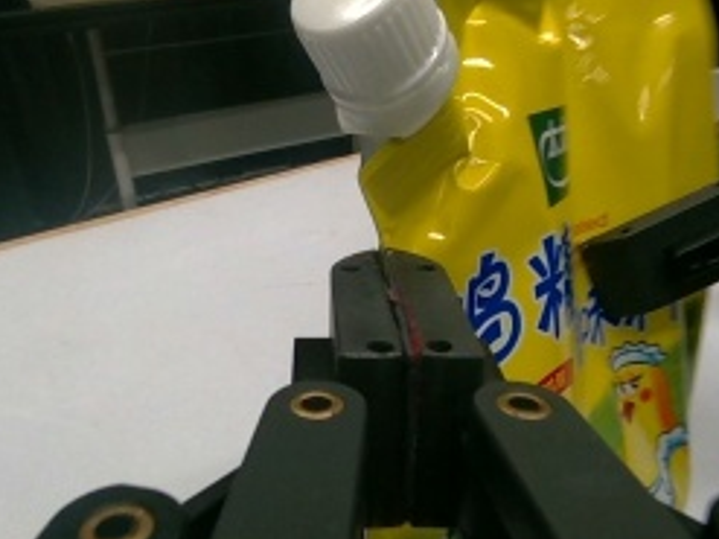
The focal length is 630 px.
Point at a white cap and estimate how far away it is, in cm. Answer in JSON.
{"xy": [365, 13], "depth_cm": 9.5}
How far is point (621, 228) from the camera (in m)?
0.17
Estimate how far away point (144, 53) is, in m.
1.65
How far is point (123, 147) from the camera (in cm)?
170.5
